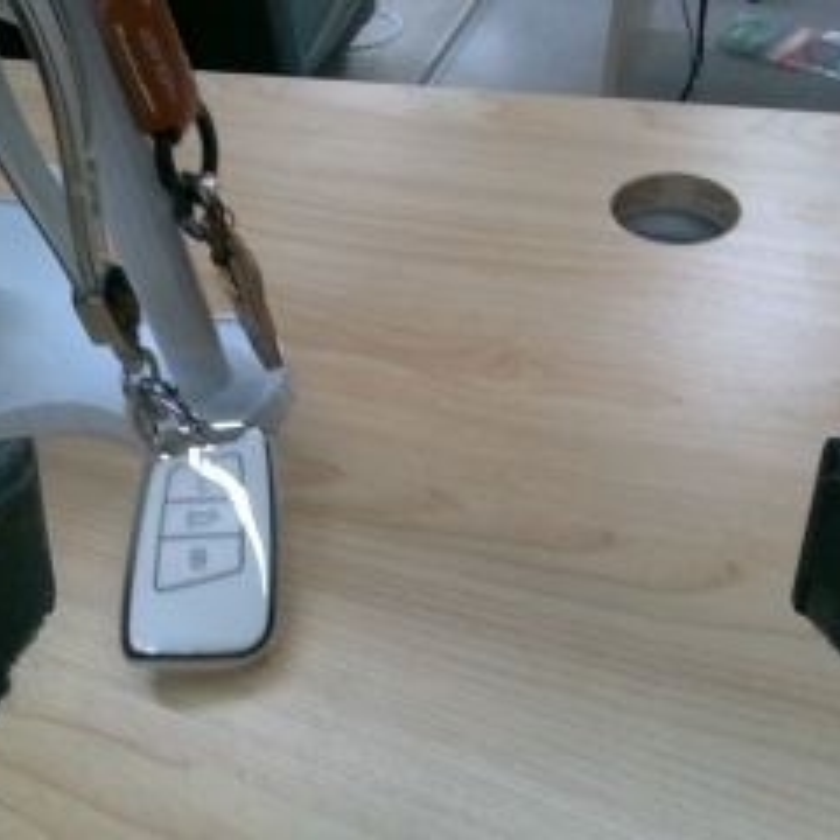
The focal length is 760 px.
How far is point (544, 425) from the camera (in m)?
0.242
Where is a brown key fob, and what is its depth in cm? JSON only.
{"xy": [141, 36], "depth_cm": 16.9}
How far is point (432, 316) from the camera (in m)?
0.282
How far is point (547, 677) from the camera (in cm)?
19.0
